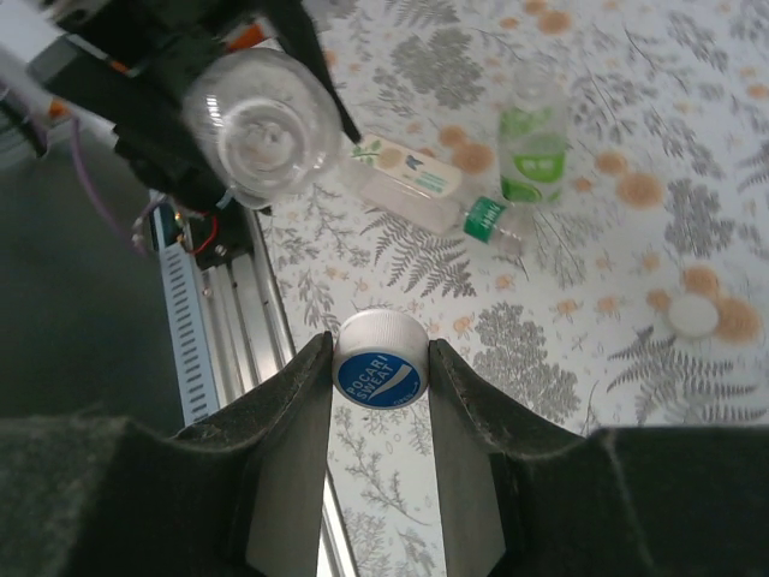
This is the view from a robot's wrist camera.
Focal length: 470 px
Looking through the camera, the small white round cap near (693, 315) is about 16 in away.
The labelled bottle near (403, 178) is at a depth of 18 in.
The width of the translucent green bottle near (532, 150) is 2 in.
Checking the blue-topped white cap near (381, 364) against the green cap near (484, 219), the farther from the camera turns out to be the green cap.
